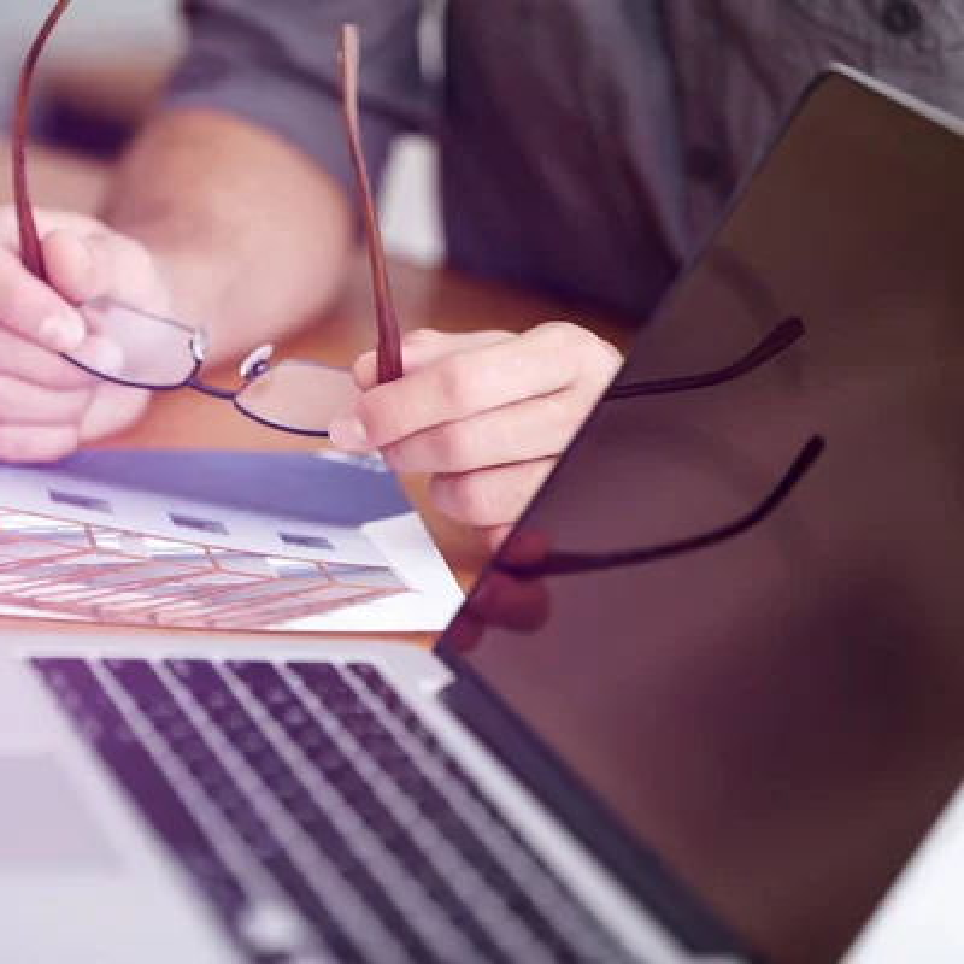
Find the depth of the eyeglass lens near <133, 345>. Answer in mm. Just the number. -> 910
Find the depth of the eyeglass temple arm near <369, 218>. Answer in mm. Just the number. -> 827
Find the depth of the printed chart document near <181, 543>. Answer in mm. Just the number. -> 828
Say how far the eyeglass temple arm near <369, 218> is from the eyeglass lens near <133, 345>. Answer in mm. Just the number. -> 129
